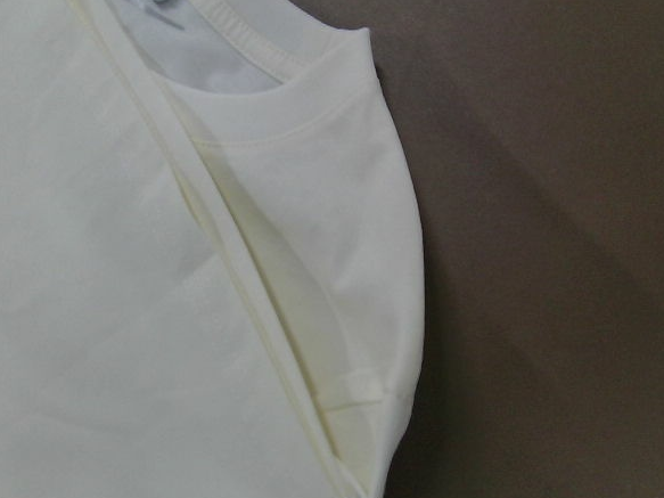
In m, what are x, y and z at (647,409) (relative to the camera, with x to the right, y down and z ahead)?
(0.111, 0.057, 0.187)

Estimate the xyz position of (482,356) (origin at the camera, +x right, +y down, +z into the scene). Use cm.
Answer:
(5.6, 4.0, 19.9)

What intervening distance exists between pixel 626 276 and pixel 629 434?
0.184 ft

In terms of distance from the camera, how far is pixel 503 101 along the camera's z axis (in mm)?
202

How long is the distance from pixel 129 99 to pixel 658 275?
222 millimetres

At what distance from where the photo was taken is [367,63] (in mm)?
208

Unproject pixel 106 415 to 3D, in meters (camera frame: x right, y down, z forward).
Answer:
(-0.098, 0.073, 0.228)

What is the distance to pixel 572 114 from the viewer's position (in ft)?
0.646

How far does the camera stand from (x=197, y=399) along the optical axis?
21.9 cm

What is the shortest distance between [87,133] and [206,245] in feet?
0.252

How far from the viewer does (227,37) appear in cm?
22.1

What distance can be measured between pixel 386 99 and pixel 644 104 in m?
0.093

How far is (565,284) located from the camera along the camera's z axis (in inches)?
7.66

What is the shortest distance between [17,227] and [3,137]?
0.043 metres

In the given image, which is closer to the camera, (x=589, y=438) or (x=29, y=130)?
(x=589, y=438)

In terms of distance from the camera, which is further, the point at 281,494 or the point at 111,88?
the point at 111,88

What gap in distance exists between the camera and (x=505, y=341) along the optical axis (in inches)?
7.78

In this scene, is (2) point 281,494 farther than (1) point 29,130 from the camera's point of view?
No

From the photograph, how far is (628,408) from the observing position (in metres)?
0.189

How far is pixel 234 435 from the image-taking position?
0.214 m

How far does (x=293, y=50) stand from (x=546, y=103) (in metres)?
0.101
